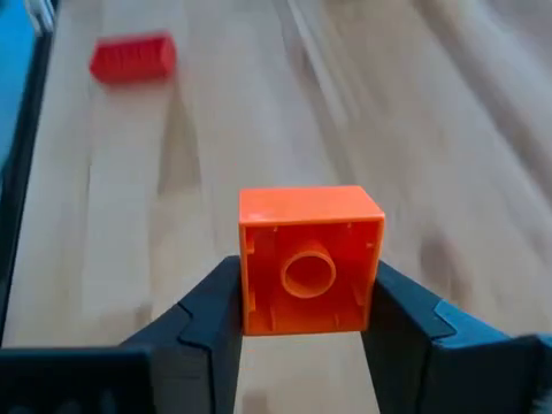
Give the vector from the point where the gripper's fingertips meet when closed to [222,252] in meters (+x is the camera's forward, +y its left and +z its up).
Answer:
(0.101, 0.037, -0.007)

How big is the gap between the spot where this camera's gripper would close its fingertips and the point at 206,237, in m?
0.117

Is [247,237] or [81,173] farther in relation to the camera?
[81,173]

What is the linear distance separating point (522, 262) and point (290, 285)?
150 mm

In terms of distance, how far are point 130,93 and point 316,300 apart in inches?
10.45

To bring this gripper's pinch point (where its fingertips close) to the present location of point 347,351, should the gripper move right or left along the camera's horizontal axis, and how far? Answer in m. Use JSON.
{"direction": "right", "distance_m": 0.027}

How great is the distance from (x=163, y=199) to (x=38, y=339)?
0.349 feet

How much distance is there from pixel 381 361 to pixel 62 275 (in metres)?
0.206

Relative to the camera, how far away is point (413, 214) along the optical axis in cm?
20.3

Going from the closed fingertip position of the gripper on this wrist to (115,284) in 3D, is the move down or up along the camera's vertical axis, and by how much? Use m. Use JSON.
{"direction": "down", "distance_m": 0.026}

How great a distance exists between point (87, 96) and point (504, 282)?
1.046ft

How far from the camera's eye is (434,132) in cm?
22.7

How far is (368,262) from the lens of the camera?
86mm

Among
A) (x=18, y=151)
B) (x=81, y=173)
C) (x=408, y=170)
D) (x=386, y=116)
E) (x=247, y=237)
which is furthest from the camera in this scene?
(x=18, y=151)

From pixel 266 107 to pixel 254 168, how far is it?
5.2cm

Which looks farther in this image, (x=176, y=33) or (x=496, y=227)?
(x=176, y=33)

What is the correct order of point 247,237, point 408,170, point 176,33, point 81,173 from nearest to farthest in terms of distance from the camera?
point 247,237 → point 408,170 → point 81,173 → point 176,33

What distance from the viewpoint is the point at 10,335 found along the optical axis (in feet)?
0.679

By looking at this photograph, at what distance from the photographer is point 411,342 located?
0.069 metres

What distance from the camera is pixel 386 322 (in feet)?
0.258

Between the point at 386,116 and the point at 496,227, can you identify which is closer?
the point at 496,227

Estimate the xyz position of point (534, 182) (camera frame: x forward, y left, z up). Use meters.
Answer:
(0.200, -0.136, 0.013)

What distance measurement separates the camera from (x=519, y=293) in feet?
0.574

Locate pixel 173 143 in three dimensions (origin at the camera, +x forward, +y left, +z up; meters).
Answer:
(0.260, 0.073, 0.045)

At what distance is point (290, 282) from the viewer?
0.087m

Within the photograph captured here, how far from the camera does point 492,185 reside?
0.203 metres

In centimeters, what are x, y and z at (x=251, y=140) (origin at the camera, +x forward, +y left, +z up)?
(24.8, 1.7, 4.4)
